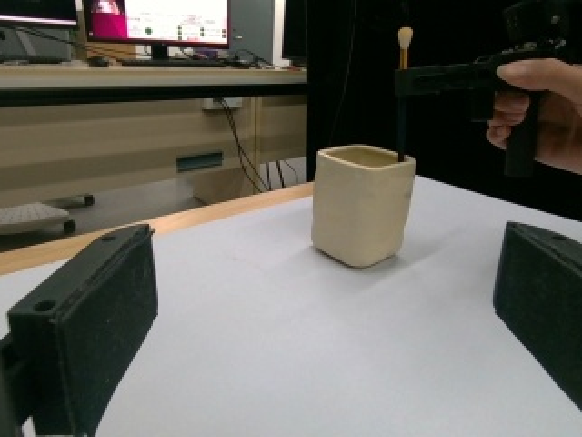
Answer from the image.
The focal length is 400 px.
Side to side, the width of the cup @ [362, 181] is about 9.6cm.
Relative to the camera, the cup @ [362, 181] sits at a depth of 36.1cm.
